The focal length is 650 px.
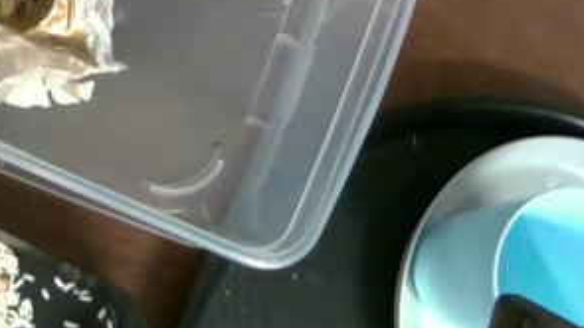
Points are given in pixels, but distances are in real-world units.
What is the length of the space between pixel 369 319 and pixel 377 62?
152 mm

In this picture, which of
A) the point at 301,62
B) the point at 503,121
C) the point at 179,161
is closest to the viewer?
the point at 179,161

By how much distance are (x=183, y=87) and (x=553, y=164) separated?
0.201 meters

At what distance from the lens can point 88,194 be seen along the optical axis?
216mm

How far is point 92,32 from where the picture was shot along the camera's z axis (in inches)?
10.07

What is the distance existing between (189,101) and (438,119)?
0.133 metres

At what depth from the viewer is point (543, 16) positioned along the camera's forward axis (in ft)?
1.318

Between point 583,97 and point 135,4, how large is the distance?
0.867 ft

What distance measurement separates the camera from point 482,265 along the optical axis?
11.66 inches

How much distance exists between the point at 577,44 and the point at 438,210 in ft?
0.476

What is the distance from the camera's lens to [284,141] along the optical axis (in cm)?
30.9

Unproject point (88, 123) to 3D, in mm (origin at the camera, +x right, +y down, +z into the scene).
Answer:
(-98, -19, 298)

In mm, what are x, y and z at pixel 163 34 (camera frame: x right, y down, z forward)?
(-65, -66, 316)

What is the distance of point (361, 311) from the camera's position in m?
0.340

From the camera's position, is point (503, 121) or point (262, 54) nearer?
point (262, 54)

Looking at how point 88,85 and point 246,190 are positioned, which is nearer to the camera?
point 88,85

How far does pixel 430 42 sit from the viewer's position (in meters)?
0.374

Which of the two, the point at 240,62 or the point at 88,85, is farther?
the point at 240,62

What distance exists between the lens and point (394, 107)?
36.0 centimetres

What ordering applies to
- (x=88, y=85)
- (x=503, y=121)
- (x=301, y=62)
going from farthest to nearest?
(x=503, y=121), (x=301, y=62), (x=88, y=85)

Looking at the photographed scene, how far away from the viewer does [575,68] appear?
0.404 m

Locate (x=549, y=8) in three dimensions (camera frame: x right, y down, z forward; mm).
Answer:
(150, -93, 404)

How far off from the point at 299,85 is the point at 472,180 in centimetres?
10.4
